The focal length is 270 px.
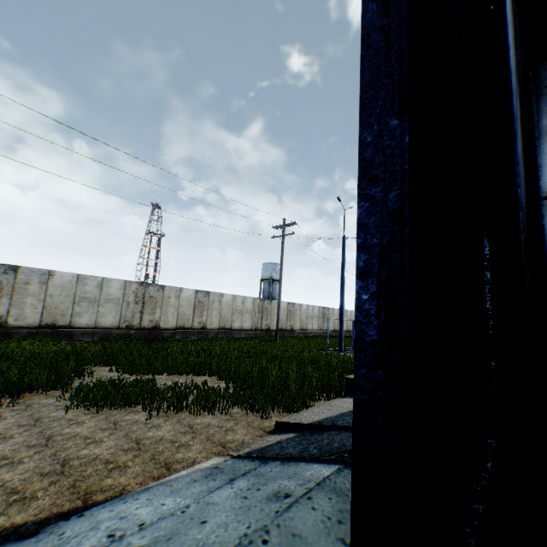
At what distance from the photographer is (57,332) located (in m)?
14.0

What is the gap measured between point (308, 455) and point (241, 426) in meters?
2.38

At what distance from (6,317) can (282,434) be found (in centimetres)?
1473

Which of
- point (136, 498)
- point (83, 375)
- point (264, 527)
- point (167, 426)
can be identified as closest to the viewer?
point (264, 527)

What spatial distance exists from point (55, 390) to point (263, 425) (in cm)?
541

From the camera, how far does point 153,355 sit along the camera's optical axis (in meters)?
11.8

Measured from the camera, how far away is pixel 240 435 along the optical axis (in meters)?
5.08

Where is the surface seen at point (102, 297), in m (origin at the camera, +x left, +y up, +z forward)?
(9.78, -1.40, 15.69)

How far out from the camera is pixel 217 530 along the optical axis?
207cm

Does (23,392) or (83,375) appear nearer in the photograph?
(23,392)

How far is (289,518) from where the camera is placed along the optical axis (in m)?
2.13

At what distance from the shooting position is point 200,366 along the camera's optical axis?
992 centimetres

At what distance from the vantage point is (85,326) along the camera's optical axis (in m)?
15.0

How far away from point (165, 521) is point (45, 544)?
1.03 m

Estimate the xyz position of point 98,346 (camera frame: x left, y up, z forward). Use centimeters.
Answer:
(746, -312, 1168)

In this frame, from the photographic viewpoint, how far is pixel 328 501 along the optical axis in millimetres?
2359

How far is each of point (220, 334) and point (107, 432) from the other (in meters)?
17.0

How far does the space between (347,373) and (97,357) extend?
9.67 metres

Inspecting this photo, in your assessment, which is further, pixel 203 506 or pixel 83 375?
pixel 83 375

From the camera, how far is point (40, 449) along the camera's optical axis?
4.12 meters

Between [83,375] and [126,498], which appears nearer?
[126,498]

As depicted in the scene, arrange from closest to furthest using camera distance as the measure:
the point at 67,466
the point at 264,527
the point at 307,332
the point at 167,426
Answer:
the point at 264,527 < the point at 67,466 < the point at 167,426 < the point at 307,332

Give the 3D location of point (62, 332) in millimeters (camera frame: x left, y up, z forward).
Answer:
(10929, -3037, 14188)
